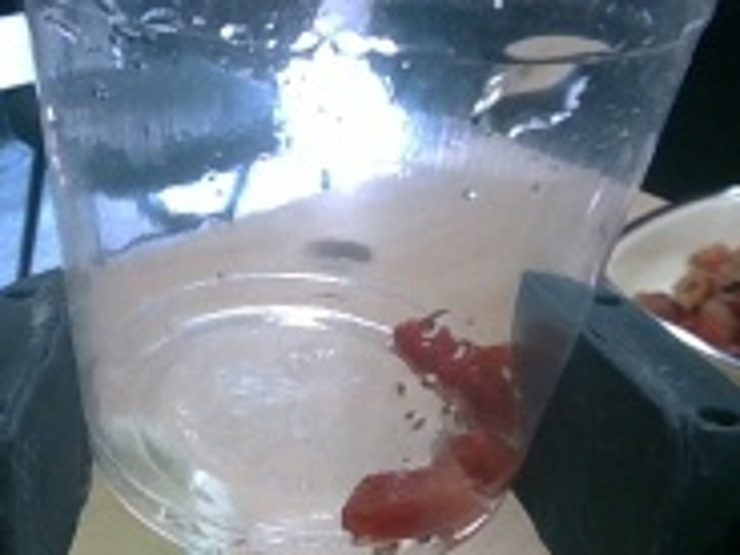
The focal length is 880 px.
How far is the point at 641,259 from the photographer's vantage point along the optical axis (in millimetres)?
370

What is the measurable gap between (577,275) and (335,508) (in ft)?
0.103

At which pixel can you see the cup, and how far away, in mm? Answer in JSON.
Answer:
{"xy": [315, 231], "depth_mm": 71}

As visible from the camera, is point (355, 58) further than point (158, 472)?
No

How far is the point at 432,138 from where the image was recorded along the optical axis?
0.068 meters

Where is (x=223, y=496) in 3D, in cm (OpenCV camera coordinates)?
(-1.5, 2.2, 8.5)

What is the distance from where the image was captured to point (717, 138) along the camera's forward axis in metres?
1.513

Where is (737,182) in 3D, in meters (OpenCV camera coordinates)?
(0.574, -0.148, 1.512)

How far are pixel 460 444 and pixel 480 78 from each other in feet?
0.118

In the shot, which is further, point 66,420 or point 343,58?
point 66,420

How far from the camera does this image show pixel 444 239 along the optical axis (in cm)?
7.3

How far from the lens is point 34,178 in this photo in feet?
3.828

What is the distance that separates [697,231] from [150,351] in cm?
34.7

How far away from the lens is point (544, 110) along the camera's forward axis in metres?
0.068

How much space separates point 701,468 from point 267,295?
0.038m

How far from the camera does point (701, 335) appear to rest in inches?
12.97

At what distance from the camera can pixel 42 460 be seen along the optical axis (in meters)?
0.078
